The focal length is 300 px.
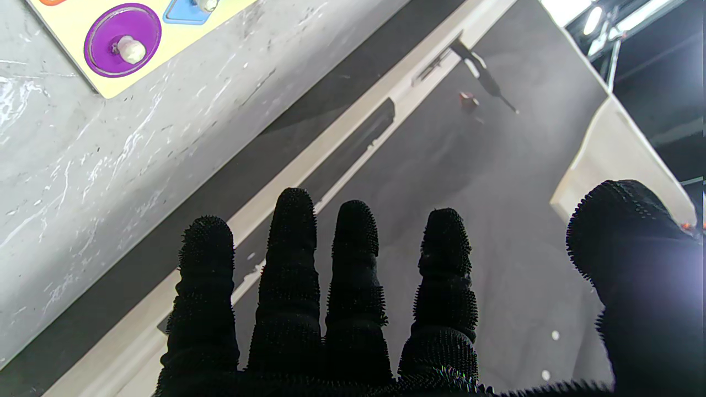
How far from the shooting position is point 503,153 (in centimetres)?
75.4

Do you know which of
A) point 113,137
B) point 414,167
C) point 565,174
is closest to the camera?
point 113,137

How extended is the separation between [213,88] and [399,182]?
0.412 meters

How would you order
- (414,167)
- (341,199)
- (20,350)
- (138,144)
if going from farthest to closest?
(414,167) → (341,199) → (20,350) → (138,144)

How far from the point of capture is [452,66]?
0.744 meters

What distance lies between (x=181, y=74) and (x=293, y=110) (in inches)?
12.93

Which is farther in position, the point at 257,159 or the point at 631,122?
the point at 631,122

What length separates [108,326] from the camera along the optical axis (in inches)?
15.94

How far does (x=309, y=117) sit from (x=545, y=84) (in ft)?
2.381

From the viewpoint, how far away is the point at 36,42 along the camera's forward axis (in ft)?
0.464

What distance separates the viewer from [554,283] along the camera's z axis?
28.96 inches

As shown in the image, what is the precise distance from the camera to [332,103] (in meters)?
0.604

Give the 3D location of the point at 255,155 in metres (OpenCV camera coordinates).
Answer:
(-0.164, -0.082, 0.528)

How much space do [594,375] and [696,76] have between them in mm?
3795

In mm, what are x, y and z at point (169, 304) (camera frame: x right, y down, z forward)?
(-261, 149, 435)

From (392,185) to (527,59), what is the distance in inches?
23.95

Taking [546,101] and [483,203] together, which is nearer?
[483,203]

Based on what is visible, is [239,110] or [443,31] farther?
[443,31]

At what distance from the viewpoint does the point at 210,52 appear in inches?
10.24

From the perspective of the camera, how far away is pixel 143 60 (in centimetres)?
19.8

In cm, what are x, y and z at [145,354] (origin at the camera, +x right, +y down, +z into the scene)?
(-28.2, 21.2, 41.4)

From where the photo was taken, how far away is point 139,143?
0.877 ft

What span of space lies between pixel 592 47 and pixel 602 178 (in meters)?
3.396
